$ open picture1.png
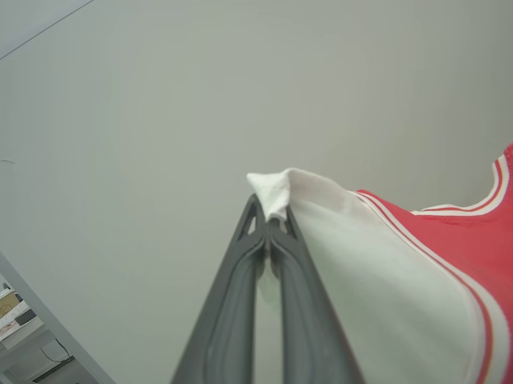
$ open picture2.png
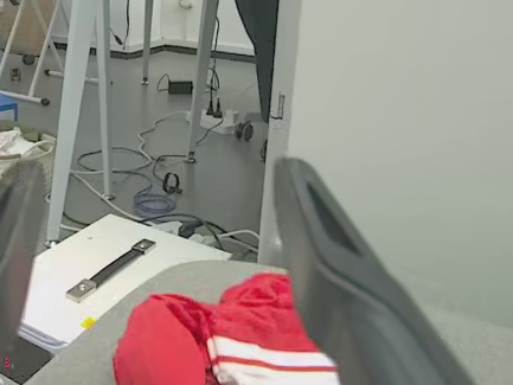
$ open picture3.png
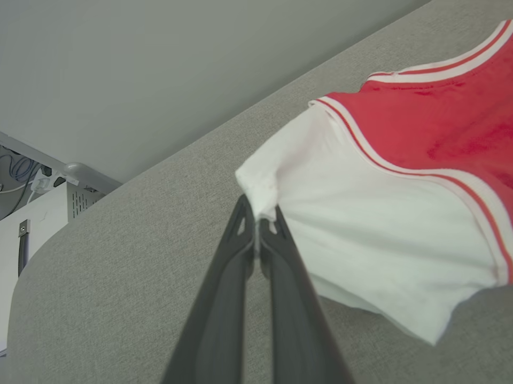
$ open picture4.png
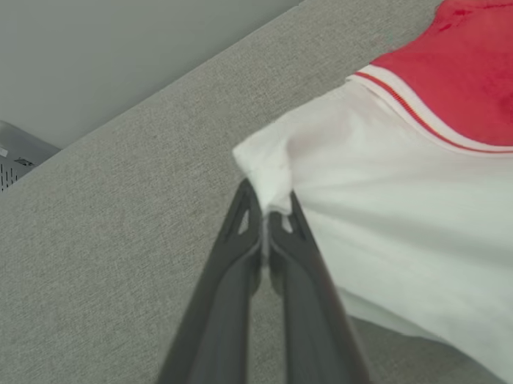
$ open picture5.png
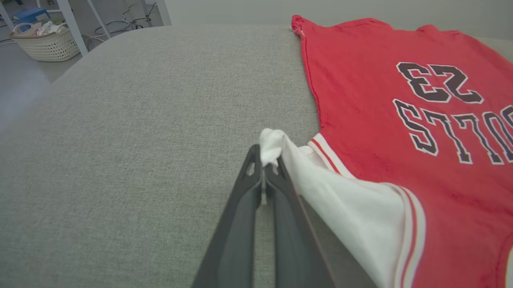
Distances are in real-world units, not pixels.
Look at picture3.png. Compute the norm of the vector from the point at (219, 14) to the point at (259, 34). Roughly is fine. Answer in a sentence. The 3D distance between the point at (219, 14) and the point at (259, 34) comes to 8 cm.
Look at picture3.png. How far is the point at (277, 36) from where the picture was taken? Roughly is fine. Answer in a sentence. The point at (277, 36) appears at a camera distance of 43 cm.
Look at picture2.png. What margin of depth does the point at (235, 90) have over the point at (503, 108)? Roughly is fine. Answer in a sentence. Along the optical axis, the point at (235, 90) is offset behind the point at (503, 108) by 197 cm.
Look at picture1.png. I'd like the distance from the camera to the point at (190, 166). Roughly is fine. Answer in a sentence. The camera sees the point at (190, 166) at a depth of 47 cm.
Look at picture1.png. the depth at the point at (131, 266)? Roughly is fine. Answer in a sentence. The point at (131, 266) sits 50 cm from the camera.
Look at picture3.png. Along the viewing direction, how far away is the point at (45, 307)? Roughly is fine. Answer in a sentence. Measured from the camera, the point at (45, 307) is 27 cm away.
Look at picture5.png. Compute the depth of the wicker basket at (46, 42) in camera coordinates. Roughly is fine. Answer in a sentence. The camera is separated from the wicker basket at (46, 42) by 91 cm.
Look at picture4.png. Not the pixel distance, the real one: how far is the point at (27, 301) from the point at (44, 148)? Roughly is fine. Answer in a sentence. A string stretched from the point at (27, 301) to the point at (44, 148) would measure 41 cm.
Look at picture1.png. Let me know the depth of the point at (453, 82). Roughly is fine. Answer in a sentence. Judging by eye, the point at (453, 82) is 49 cm from the camera.
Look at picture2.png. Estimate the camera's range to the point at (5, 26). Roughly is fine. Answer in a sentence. The camera is separated from the point at (5, 26) by 253 cm.
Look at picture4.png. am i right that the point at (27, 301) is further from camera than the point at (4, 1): No.
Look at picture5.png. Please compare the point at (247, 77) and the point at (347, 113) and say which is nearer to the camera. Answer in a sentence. Of the point at (247, 77) and the point at (347, 113), the lower depth value goes to the point at (347, 113).
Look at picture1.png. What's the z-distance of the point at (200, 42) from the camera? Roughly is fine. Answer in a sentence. Seen from the camera, the point at (200, 42) lies at a depth of 44 cm.
